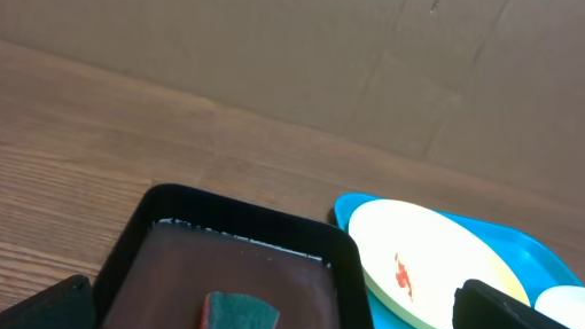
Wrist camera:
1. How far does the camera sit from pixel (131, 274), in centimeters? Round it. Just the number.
27
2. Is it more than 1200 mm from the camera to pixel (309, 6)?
No.
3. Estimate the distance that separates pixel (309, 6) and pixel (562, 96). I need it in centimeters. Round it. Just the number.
43
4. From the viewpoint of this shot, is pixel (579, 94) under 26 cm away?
No.
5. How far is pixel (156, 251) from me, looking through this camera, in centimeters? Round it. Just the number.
30
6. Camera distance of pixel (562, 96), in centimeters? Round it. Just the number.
60
